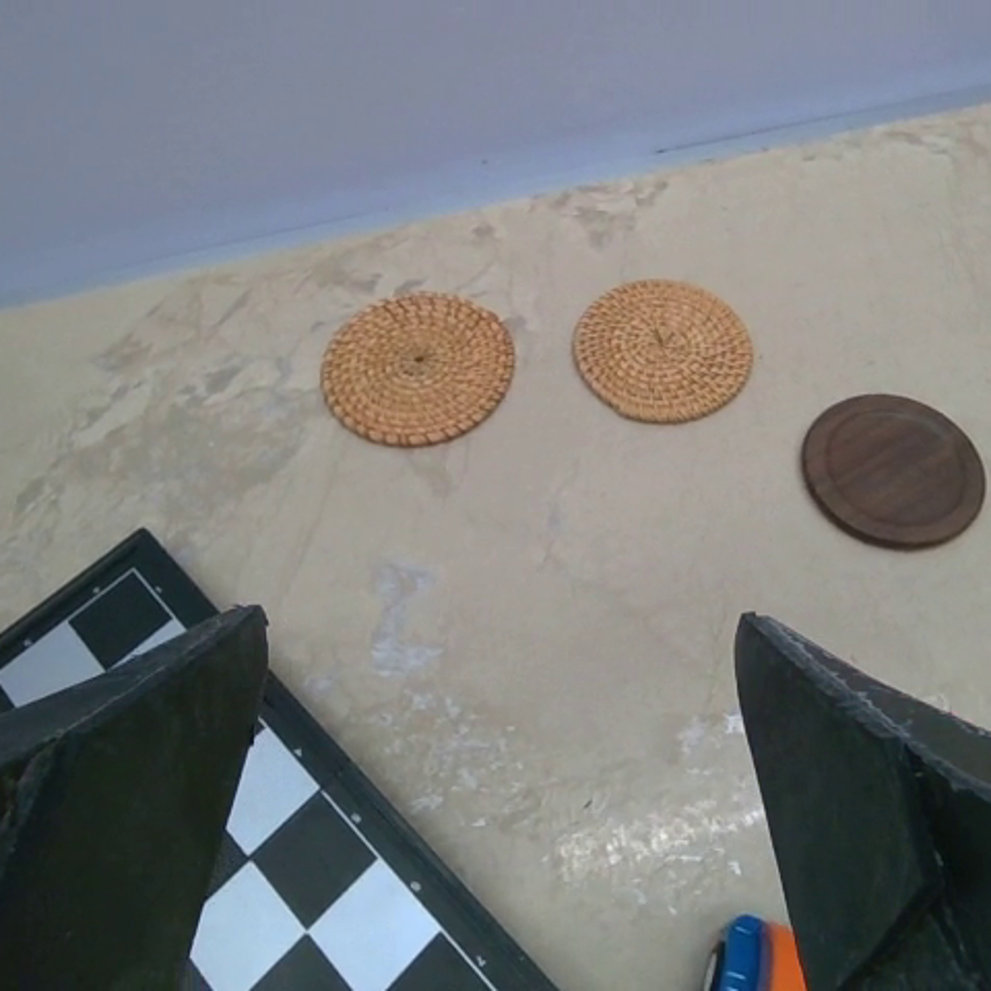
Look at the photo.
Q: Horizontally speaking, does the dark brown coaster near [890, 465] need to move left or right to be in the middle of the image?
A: left
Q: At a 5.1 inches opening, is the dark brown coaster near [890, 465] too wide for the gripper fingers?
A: Nope
